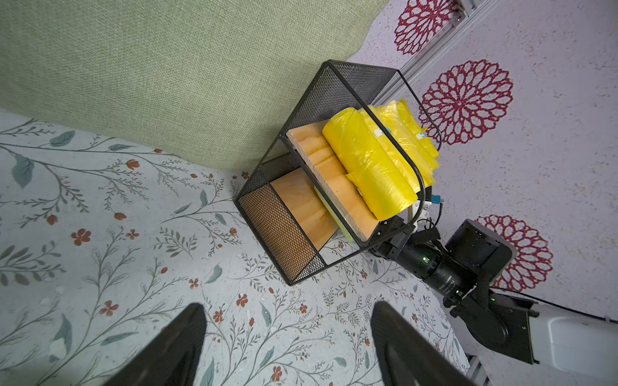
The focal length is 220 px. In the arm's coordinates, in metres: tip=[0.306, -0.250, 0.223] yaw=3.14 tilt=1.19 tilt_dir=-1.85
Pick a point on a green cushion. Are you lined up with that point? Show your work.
Green cushion: pixel (185, 77)
Spot straight below the gripper: (184, 343)
Gap right in the picture ≈ -0.087 m
Gap up in the picture ≈ 0.200 m
Picture right, in the arm's axes = (cos(yaw), sin(yaw)) = (cos(3.14), sin(3.14)) = (-1.000, 0.002)
Picture up, in the arm's axes = (-sin(yaw), cos(yaw)) = (-0.002, -1.000)
Move = gap right * picture right + gap up * picture up = -0.087 * (-1.000, 0.002) + 0.200 * (-0.002, -1.000) = (0.087, -0.200) m
New position = tip + move = (0.306, -0.250) + (0.087, -0.200) = (0.393, -0.450) m
Length of the move = sqrt(0.087^2 + (-0.200)^2) = 0.218 m
Lined up (within 0.02 m)? 0.218 >= 0.02, so no
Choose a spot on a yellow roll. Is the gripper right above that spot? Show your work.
Yellow roll: pixel (385, 189)
Spot straight below the gripper: (184, 343)
Gap right in the picture ≈ 0.136 m
Gap up in the picture ≈ 0.131 m
Picture right, in the arm's axes = (cos(yaw), sin(yaw)) = (cos(3.14), sin(3.14)) = (-1.000, 0.002)
Picture up, in the arm's axes = (-sin(yaw), cos(yaw)) = (-0.002, -1.000)
Move = gap right * picture right + gap up * picture up = 0.136 * (-1.000, 0.002) + 0.131 * (-0.002, -1.000) = (-0.136, -0.131) m
New position = tip + move = (0.306, -0.250) + (-0.136, -0.131) = (0.170, -0.381) m
Length of the move = sqrt((-0.136)^2 + (-0.131)^2) = 0.189 m
Lined up (within 0.02 m)? 0.189 >= 0.02, so no
